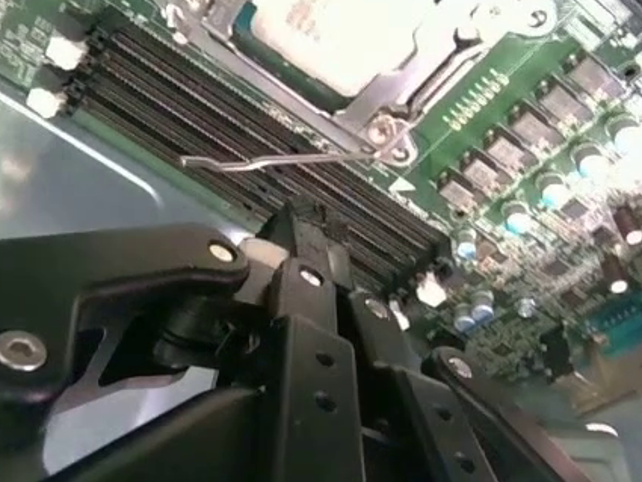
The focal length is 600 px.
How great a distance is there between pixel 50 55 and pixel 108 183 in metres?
0.047

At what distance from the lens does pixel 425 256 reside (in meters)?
0.223

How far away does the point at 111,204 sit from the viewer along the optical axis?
20.0 centimetres

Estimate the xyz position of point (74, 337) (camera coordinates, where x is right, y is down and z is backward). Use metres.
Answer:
(-0.031, 0.012, -0.072)

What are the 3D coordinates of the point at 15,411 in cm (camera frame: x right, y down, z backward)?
(-3.3, 1.9, -6.2)

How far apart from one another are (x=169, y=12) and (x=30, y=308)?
5.10 inches

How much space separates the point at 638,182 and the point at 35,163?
0.641 feet

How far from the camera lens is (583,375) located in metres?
0.229

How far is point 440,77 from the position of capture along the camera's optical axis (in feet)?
0.595

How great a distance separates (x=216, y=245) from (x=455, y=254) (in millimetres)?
127

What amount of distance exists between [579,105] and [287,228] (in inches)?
3.82

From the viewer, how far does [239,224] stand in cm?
23.0

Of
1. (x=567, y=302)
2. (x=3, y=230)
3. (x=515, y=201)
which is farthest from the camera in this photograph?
(x=567, y=302)

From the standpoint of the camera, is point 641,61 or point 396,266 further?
point 396,266

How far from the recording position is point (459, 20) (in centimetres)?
17.0

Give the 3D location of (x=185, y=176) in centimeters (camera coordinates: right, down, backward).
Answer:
(-5.0, -2.4, -21.8)

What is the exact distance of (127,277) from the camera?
0.290 ft

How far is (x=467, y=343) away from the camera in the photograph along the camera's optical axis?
10.18 inches

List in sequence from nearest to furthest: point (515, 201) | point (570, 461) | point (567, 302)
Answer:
point (570, 461) < point (515, 201) < point (567, 302)

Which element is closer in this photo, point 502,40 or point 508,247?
point 502,40

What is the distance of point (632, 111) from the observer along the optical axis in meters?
0.187

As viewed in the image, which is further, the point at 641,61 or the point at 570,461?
the point at 641,61

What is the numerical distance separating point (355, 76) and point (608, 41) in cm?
7.0
